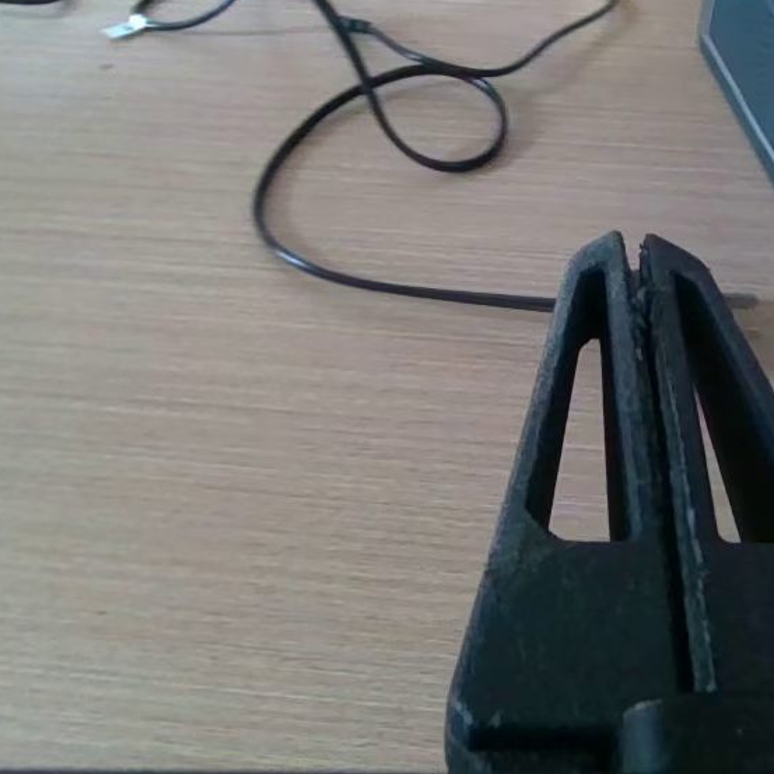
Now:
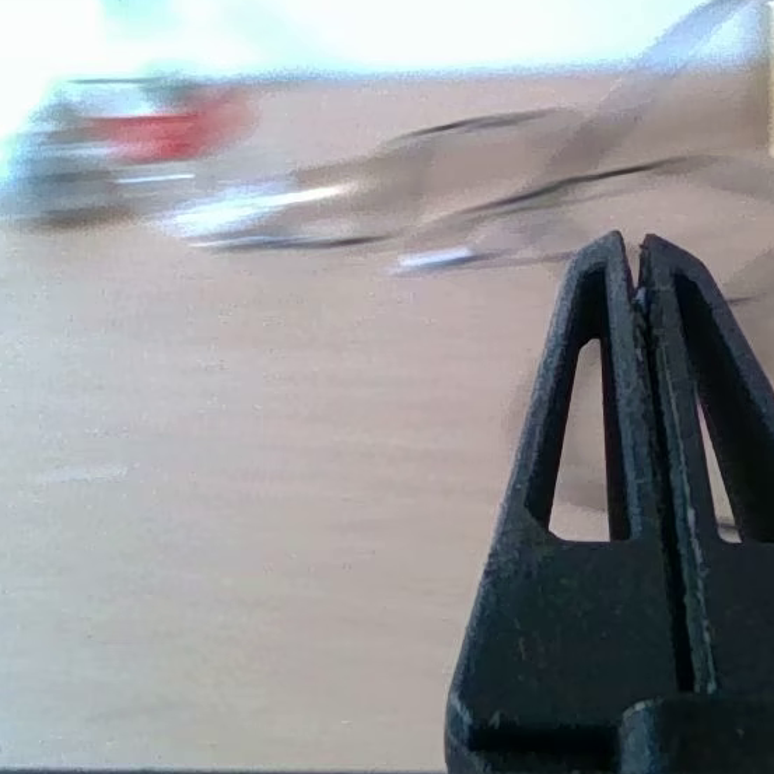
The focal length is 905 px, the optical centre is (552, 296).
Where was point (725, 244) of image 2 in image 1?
[477, 30]
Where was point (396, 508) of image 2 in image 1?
[33, 302]
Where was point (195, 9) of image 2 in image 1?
out of view
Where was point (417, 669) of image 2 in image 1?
[43, 488]
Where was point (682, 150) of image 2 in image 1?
out of view
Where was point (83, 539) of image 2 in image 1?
out of view
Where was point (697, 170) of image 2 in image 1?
out of view
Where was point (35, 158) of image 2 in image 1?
out of view
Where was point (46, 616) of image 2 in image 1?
out of view
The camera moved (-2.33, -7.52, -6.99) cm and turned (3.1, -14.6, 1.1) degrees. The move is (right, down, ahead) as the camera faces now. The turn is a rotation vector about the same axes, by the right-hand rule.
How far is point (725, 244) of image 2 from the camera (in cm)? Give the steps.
Same point in image 1: (477, 30)
Lens distortion: small
Without the rotation = (477, 30) rotated by (-3.1, 14.6, -1.1) degrees = (704, 79)
Shift in y = 79 - 244 = -165 px
Pixels from centre = 79 - 296 = -217 px
Depth = (focal length * move down - pixels from centre * move ahead) / shift = (905 * (-7.52) - (-217) * (-6.99)) / (-165) = (-6805.6 - 1516.83) / (-165) = -8322.43 / (-165) = 50.4 cm
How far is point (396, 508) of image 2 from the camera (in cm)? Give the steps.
Same point in image 1: (33, 302)
Lens distortion: small
Without the rotation = (33, 302) rotated by (-3.1, 14.6, -1.1) degrees = (306, 355)
Shift in y = 355 - 508 = -153 px
Pixels from centre = 355 - 296 = 59 px
Depth = (focal length * move down - pixels from centre * move ahead) / shift = (905 * (-7.52) - 59 * (-6.99)) / (-153) = (-6805.6 - (-412.41)) / (-153) = -6393.19 / (-153) = 41.8 cm
